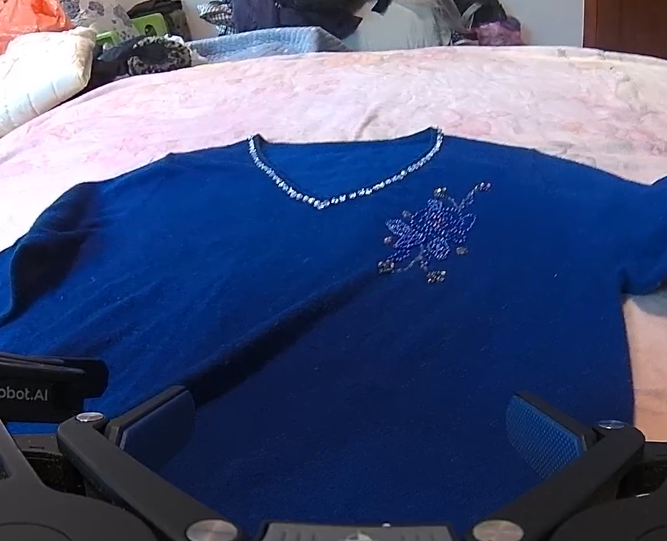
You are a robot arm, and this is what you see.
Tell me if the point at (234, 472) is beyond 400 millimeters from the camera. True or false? False
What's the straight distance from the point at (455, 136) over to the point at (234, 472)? 357 millimeters
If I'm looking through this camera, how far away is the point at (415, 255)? 308 millimeters
